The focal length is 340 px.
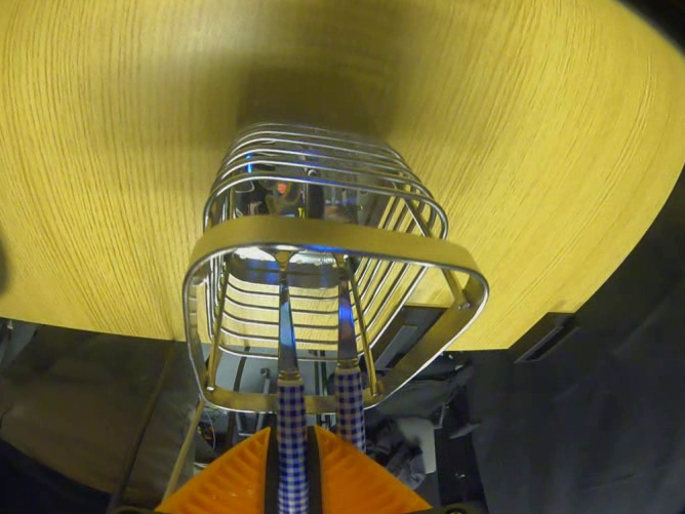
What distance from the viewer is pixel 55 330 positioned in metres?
0.381

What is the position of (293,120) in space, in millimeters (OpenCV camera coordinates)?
(-21, -76, 150)

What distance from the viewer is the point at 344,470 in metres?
0.090

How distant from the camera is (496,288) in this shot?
10.15 inches

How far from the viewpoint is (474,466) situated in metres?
0.921

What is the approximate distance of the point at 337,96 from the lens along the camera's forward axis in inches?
5.63

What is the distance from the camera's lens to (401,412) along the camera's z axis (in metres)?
1.021

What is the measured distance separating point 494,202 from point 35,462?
535 millimetres

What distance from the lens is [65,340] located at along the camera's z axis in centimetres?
37.3

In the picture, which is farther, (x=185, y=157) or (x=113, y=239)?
(x=113, y=239)

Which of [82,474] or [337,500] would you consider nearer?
[337,500]

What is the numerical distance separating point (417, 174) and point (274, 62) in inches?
3.92

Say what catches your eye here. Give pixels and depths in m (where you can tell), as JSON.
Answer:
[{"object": "checked blue-and-white cutlery handle", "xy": [291, 450], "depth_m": 0.101}, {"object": "flat metal rim band", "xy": [337, 235]}]

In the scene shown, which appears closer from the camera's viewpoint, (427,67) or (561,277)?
(427,67)

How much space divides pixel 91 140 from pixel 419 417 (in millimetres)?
1255

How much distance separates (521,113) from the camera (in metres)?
0.152

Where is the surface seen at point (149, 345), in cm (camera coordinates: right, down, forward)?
(-28.7, 14.6, 42.6)
